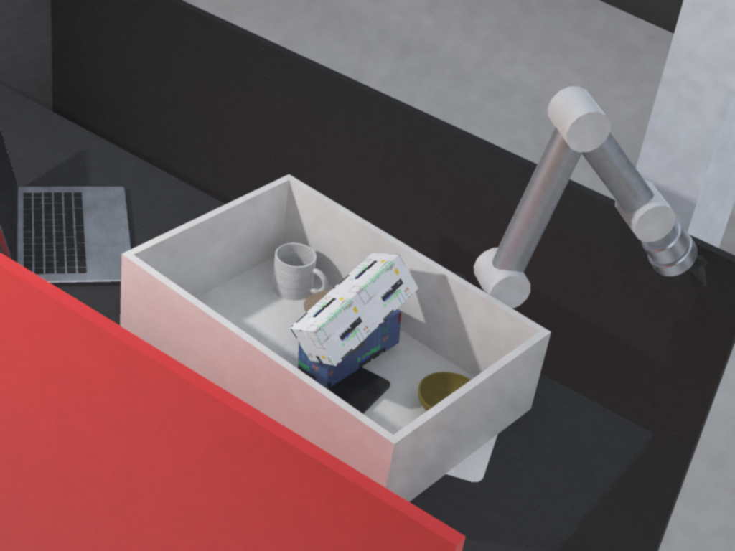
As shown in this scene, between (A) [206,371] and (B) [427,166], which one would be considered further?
(B) [427,166]

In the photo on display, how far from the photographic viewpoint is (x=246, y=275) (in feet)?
8.306

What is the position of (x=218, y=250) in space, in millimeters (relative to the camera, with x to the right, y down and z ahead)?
(-267, -44, 2440)

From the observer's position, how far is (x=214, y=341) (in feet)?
7.133

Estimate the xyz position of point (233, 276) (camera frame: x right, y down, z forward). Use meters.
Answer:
(-0.248, 0.002, 2.516)

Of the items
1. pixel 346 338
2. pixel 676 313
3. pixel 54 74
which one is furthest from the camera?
pixel 54 74

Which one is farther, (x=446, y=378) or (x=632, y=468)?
(x=632, y=468)

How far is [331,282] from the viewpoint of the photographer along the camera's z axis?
99.78 inches

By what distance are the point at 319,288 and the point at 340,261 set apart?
2.81 inches

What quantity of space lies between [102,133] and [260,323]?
3.611 ft

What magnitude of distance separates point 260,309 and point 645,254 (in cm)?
70.1

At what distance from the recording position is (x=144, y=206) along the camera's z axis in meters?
2.674

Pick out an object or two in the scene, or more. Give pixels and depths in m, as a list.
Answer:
- box [354, 308]: 2.226 m
- mug [296, 272]: 2.450 m

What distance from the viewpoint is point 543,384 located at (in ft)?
7.834

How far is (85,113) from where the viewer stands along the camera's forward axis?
3.332 meters

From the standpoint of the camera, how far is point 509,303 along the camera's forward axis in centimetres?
231.8

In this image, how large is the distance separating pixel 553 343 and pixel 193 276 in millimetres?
779

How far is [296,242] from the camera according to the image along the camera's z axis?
2560 millimetres
